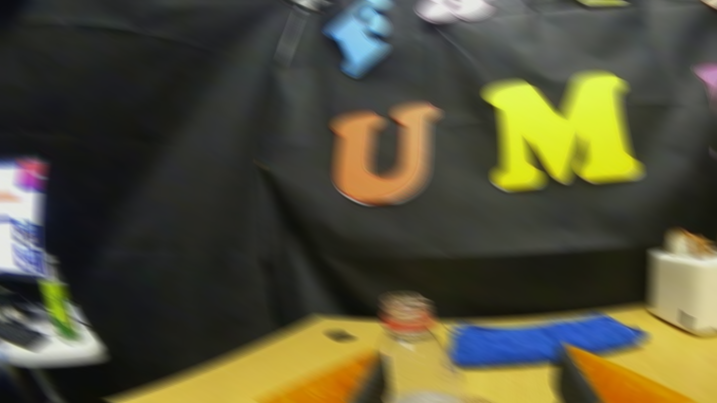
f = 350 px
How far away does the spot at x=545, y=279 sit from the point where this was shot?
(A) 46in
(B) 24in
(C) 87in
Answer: (B) 24in
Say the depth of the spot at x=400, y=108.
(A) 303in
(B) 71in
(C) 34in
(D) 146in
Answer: (C) 34in
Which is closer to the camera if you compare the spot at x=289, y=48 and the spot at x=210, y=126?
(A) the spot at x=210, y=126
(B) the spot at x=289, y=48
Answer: (A) the spot at x=210, y=126
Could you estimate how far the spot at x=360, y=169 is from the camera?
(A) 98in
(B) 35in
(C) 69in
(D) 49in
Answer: (B) 35in
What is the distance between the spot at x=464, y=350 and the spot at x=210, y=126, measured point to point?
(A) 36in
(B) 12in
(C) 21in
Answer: (A) 36in
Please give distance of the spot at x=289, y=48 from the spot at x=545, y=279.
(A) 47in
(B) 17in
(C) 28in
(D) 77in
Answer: (A) 47in
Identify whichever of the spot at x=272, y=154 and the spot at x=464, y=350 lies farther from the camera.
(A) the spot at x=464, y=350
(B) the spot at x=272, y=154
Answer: (B) the spot at x=272, y=154
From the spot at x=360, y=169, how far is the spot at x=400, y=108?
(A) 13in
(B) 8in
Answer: (B) 8in
